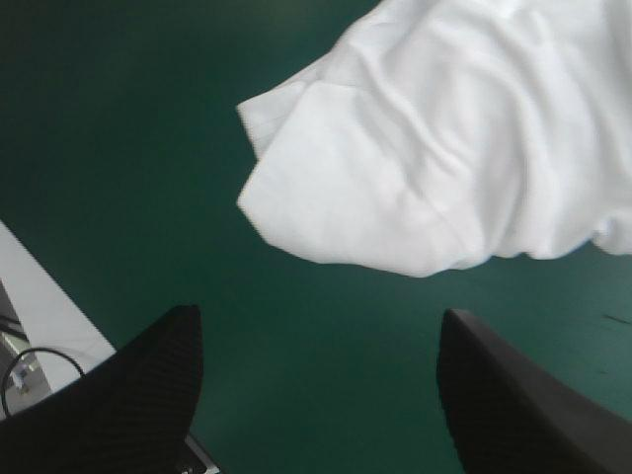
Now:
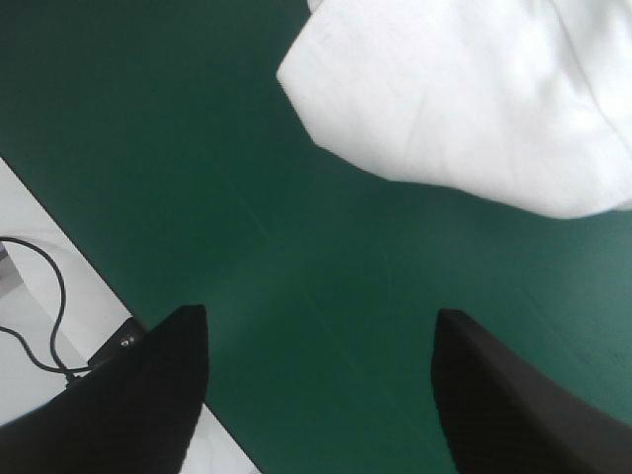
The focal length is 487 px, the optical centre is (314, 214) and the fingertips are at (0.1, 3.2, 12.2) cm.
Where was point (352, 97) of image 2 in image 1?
[285, 213]
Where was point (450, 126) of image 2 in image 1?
[347, 225]
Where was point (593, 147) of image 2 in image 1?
[431, 231]
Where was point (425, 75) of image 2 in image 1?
[328, 196]
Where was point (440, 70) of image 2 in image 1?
[337, 192]
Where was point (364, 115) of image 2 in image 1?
[294, 223]
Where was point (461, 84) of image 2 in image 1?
[351, 199]
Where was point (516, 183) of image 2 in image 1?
[389, 256]
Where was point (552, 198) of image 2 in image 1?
[411, 264]
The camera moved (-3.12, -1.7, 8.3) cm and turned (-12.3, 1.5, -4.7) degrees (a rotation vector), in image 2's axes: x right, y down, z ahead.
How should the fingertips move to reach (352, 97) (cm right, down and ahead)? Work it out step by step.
Match in image 1: (285, 213)
Lens distortion: small
Corrected for the turn = (285, 213) rotated by (12.3, -1.5, 4.7) degrees = (276, 104)
Disparity in x = 276 - 352 = -76 px
Pixels from centre = 276 - 314 = -38 px
Depth = (focal length * move right - pixels from centre * move ahead) / disparity = (487 * (-3.12) - (-38) * 8.3) / (-76) = (-1519.44 - (-315.4)) / (-76) = -1204.04 / (-76) = 15.8 cm
Right of the camera = (x - centre x) * depth / focal length = (352 - 314) * 15.8 / 487 = 1.2 cm
Down from the camera = (y - centre y) * depth / focal length = (97 - 214) * 15.8 / 487 = -3.8 cm
Offset = (right, down, depth) - fingertips = (1.2, -3.8, 15.8) - (0.1, 3.2, 12.2) = (1.1, -7.0, 3.6) cm
Between the fingers? no
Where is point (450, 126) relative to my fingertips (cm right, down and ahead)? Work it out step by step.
Match in image 1: (347, 225)
Lens distortion: small
Corrected for the turn = (347, 225) rotated by (12.3, -1.5, 4.7) degrees = (338, 122)
Disparity in x = 338 - 450 = -112 px
Pixels from centre = 338 - 314 = 24 px
Depth = (focal length * move right - pixels from centre * move ahead) / disparity = (487 * (-3.12) - 24 * 8.3) / (-112) = (-1519.44 - 199.2) / (-112) = -1718.64 / (-112) = 15.3 cm
Right of the camera = (x - centre x) * depth / focal length = (450 - 314) * 15.3 / 487 = 4.3 cm
Down from the camera = (y - centre y) * depth / focal length = (126 - 214) * 15.3 / 487 = -2.8 cm
Offset = (right, down, depth) - fingertips = (4.3, -2.8, 15.3) - (0.1, 3.2, 12.2) = (4.2, -6.0, 3.1) cm
Between the fingers? no
